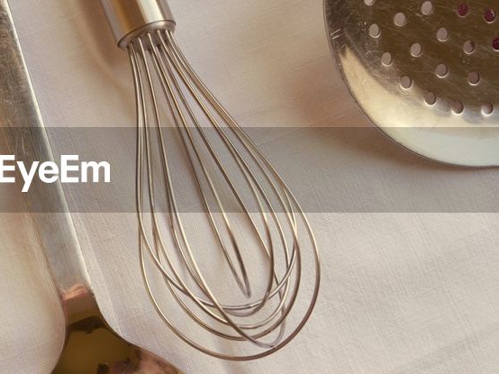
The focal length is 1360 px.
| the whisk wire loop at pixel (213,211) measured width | 48 millimeters |
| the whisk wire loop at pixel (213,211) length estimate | 106 millimeters |
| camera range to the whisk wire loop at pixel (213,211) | 418 millimeters |
